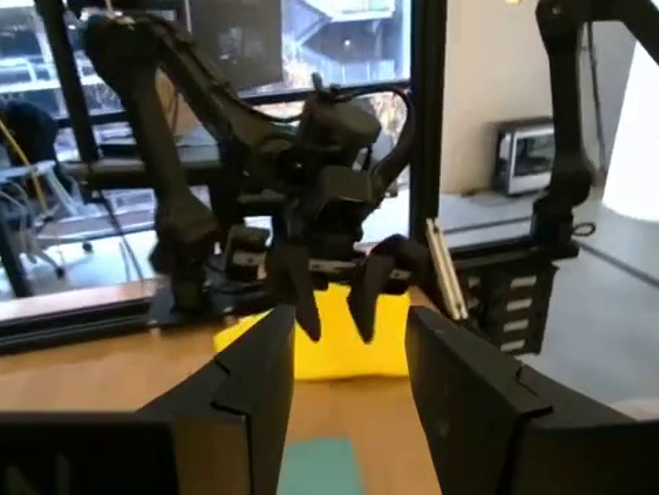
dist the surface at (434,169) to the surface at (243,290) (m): 0.3
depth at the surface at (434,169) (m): 0.6
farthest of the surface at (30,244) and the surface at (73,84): surface at (30,244)
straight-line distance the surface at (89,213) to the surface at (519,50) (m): 3.1
